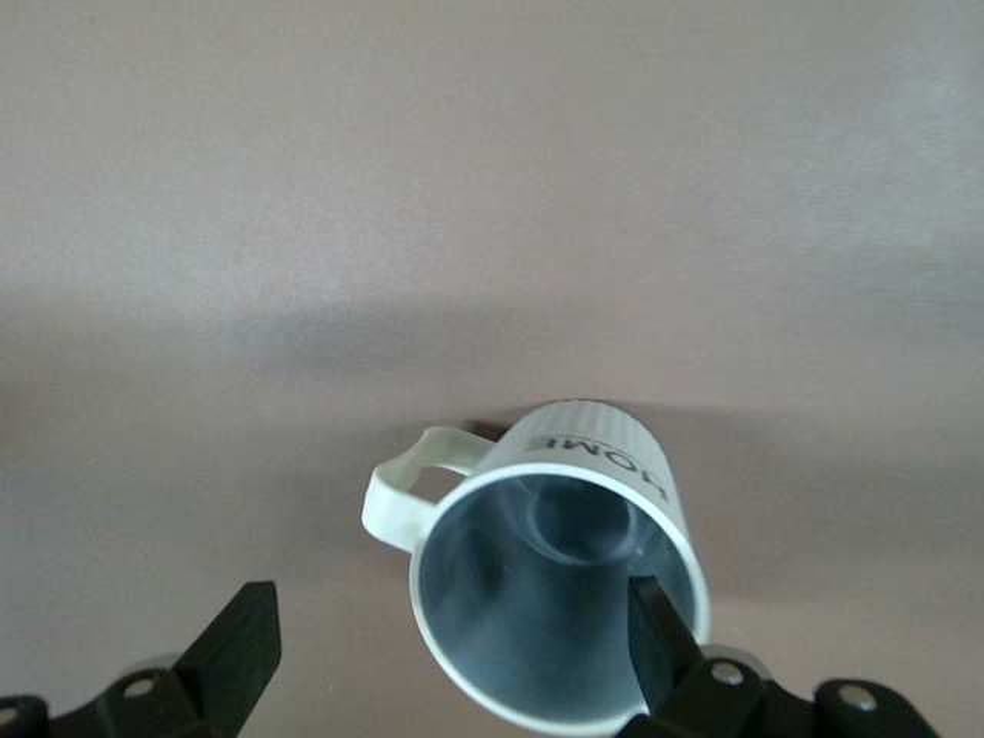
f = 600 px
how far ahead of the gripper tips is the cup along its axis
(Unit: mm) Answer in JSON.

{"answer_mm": 80}

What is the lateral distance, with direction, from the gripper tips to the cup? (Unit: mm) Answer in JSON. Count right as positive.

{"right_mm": 39}

